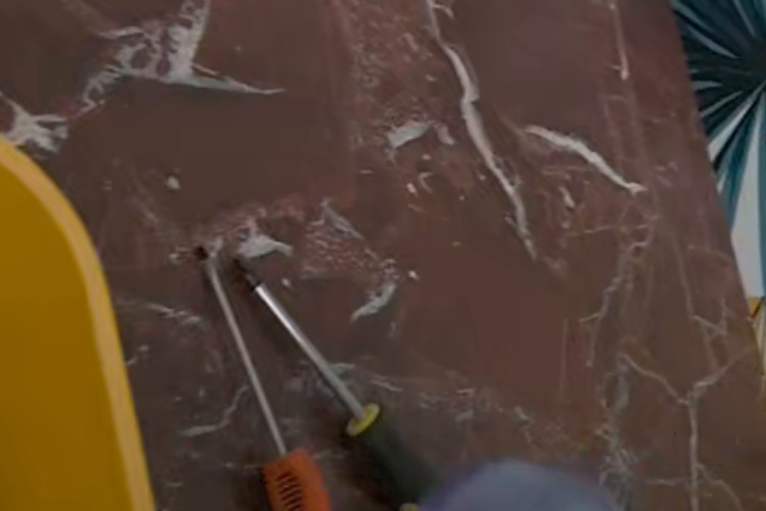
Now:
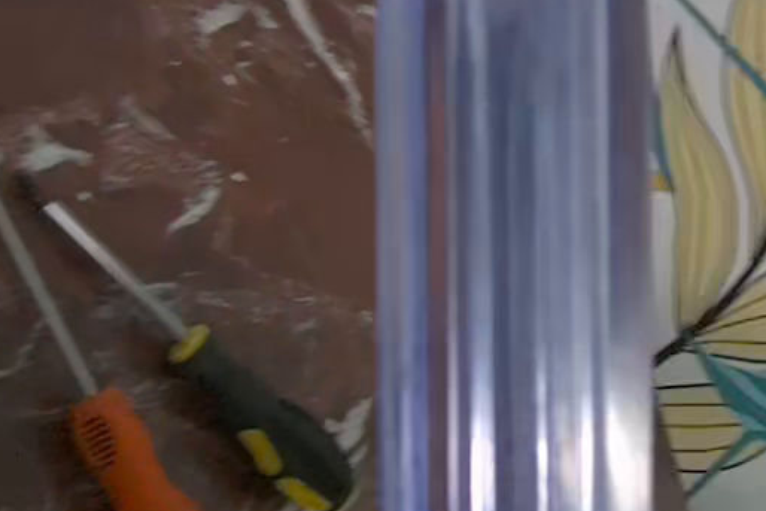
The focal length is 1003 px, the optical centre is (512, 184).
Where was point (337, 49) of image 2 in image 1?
[506, 165]
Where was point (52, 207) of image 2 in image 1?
[260, 290]
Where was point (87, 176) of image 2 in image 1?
[289, 265]
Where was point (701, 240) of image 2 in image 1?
out of view
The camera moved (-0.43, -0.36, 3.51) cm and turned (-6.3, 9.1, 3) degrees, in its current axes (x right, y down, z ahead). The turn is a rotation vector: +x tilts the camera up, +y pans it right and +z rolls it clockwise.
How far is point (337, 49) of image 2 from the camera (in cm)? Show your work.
Match in image 1: (506, 165)
Lens distortion: small, but non-square pixels can throw off triangulation
Depth by eye ≈ 49.2 cm
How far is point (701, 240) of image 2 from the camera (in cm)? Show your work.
Match in image 1: out of view, so can't triangulate
Depth by eye ≈ 76.7 cm
